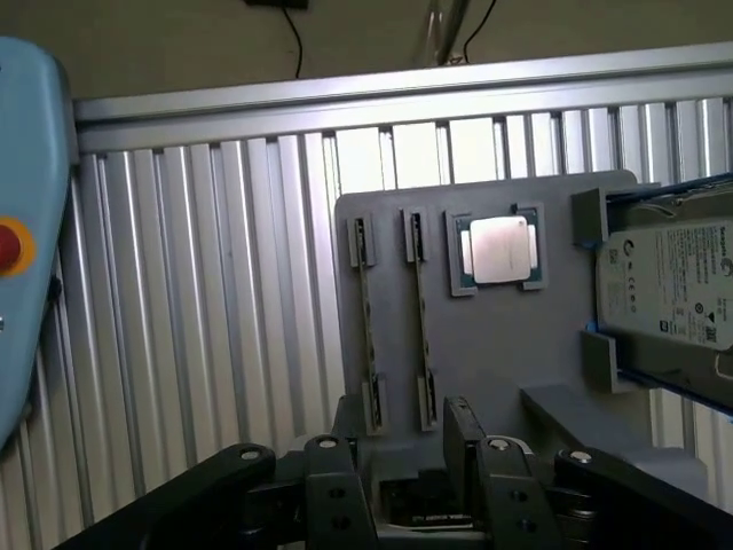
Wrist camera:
What's the distance from my viewpoint to the spot at pixel [61, 88] in cm?
Answer:
27.3 cm or so.
How far from the camera would you say the spot at pixel [22, 18] is in cm?
Answer:
Estimated at 115.6 cm.
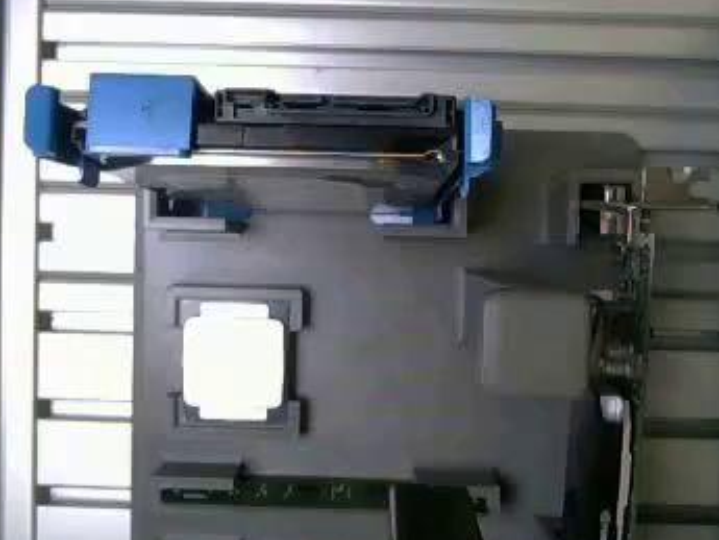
What's the distance from my viewpoint to the spot at pixel [319, 232] in cm?
Answer:
35.4 cm or so.
How far from the camera would you say the spot at pixel [111, 186] is in cm?
Answer:
Estimated at 36.6 cm.
